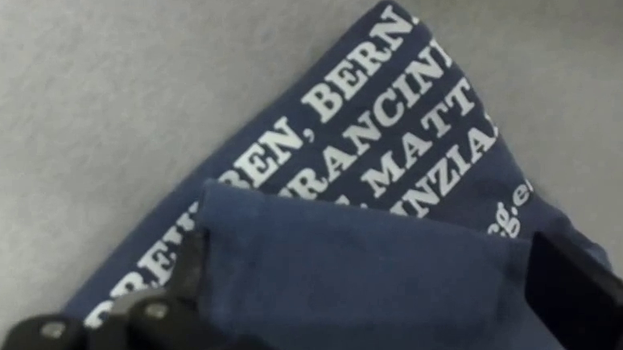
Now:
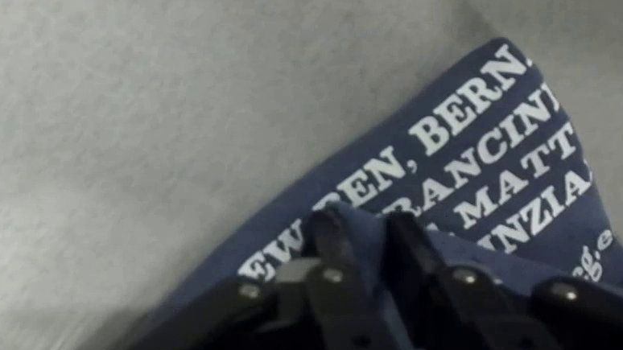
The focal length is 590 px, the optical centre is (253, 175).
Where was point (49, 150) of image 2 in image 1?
[1, 131]
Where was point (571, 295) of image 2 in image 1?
on the gripper
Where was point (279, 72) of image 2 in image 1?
[231, 50]
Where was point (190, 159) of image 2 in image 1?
[144, 138]
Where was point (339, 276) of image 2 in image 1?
on the gripper
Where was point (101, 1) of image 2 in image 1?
out of view
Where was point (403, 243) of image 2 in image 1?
moved
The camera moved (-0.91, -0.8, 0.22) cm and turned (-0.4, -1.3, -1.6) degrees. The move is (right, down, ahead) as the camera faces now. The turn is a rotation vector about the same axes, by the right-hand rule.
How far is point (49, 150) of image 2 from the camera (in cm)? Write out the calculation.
In image 1: (1, 131)
Lens distortion: small
Corrected for the turn = (1, 131) rotated by (0.4, 1.3, 1.6) degrees = (18, 121)
Shift in x = 18 - 49 = -31 px
Pixels from centre = 18 - 253 = -235 px
Depth = (focal length × move right - pixels from centre × move ahead) / shift = (590 × (-0.91) - (-235) × 0.22) / (-31) = (-536.9 - (-51.7)) / (-31) = -485.2 / (-31) = 15.7 cm
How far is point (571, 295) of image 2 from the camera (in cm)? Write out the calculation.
In image 1: it moves with the camera, so can't triangulate
Estimated depth ≈ 11.8 cm
